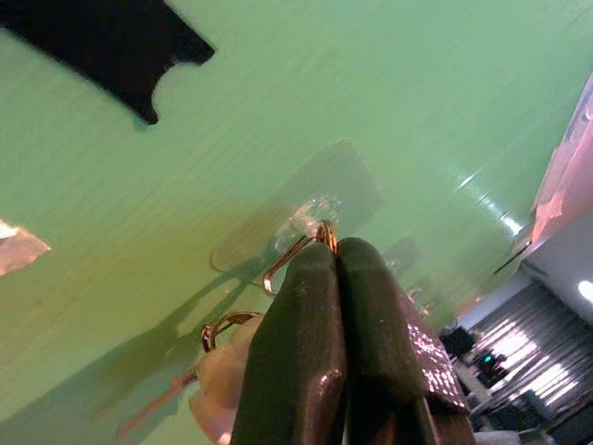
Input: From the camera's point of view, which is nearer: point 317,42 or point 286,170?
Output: Of point 286,170 and point 317,42, the one nearer the lens is point 317,42.
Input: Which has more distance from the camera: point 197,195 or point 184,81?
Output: Ranking point 184,81 and point 197,195 by depth, the farther comes out as point 197,195.
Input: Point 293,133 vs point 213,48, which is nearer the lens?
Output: Point 293,133 and point 213,48 differ in depth, and the closer of them is point 213,48.
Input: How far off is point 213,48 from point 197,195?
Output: Point 213,48 lies at a distance from point 197,195 of about 35 millimeters.
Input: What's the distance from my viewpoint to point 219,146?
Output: Measured from the camera, point 219,146 is 86 millimeters away.
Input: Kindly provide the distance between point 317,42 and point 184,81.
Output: The distance of point 317,42 from point 184,81 is about 30 millimeters.
